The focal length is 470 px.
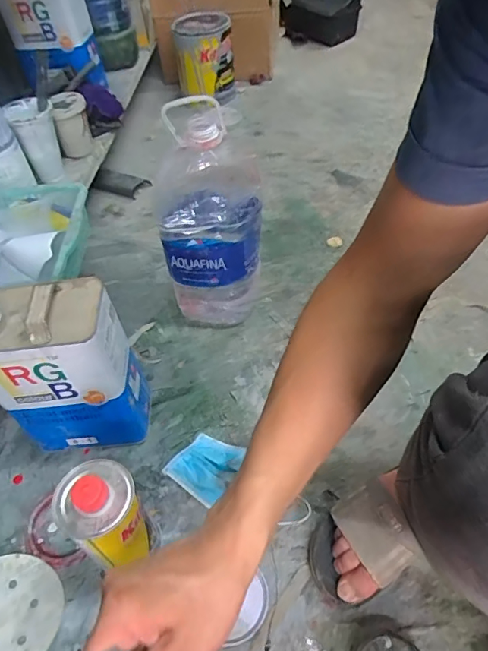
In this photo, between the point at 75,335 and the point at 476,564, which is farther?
the point at 75,335

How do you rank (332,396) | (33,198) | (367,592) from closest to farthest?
(332,396) < (367,592) < (33,198)

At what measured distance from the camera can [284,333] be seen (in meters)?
0.823

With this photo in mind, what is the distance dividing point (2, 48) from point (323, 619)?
1175mm

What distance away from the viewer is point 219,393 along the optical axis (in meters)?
0.751

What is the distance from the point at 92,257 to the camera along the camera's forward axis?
3.249 feet

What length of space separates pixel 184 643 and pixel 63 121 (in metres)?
0.950

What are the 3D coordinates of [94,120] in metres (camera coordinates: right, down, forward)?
(-0.325, -0.443, 1.043)

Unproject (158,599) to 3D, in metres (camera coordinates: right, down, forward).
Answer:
(-0.051, 0.166, 0.275)

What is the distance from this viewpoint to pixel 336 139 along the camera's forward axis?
1239 millimetres

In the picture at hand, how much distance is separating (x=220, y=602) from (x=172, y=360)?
537 millimetres

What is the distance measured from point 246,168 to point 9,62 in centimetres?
71.4

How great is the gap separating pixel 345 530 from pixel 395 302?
32.8cm

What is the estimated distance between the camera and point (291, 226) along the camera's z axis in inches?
40.23

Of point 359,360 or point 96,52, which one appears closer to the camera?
point 359,360

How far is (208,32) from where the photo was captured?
4.379 ft

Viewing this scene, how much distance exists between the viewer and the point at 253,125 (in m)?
1.320

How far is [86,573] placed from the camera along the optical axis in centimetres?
58.5

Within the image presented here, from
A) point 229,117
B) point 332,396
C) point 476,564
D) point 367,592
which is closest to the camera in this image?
point 476,564

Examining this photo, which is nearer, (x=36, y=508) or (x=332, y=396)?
(x=332, y=396)

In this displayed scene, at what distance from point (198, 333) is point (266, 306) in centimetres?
13.6

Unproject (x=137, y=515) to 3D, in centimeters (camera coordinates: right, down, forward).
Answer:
(-11.6, 20.8, 50.2)

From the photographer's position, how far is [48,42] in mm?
1061
